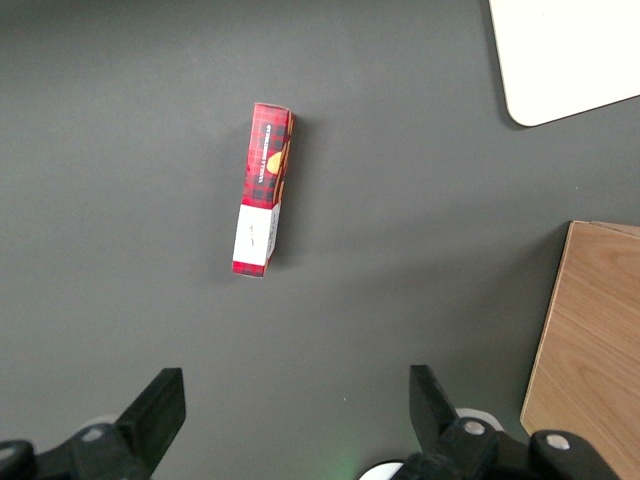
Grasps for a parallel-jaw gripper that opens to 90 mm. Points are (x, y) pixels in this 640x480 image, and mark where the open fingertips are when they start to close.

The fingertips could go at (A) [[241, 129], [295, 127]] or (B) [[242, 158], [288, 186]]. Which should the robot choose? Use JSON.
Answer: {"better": "B", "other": "off_balance"}

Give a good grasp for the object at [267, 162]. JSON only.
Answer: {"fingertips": [[239, 187], [285, 195]]}

